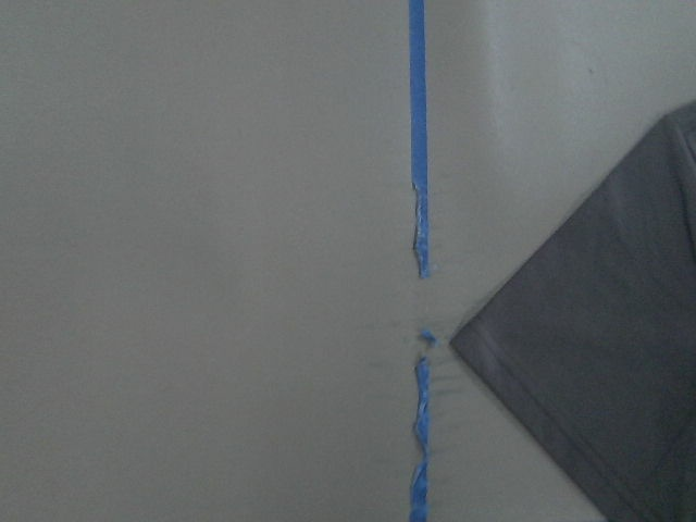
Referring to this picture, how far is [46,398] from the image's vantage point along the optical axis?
0.887ft

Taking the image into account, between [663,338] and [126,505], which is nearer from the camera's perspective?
[126,505]

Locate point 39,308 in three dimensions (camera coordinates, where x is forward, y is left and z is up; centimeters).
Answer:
(27.6, 16.9, -2.4)

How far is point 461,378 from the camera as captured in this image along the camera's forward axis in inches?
11.85

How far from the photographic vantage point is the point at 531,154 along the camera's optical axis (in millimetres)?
327

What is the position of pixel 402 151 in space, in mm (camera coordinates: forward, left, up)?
(316, -34, 70)

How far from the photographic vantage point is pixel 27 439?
0.266m

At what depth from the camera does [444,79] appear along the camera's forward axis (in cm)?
32.7

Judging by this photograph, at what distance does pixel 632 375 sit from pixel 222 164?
0.283 m

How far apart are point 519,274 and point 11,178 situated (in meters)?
0.303

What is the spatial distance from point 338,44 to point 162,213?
0.500 feet

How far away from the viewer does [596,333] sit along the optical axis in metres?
0.316

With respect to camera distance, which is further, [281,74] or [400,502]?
[281,74]

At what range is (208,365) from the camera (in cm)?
28.3

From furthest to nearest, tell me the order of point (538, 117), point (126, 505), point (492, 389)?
point (538, 117) > point (492, 389) > point (126, 505)

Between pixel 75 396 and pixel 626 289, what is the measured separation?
0.334 meters

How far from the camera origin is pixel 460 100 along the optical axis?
326 millimetres

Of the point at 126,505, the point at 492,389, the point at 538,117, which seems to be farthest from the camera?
the point at 538,117

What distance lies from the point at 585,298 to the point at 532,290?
0.036m

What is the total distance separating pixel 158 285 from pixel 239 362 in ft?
0.208

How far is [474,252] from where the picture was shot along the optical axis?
1.027ft

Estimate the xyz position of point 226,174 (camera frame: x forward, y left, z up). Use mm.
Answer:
(300, 72, 53)

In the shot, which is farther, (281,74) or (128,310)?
(281,74)
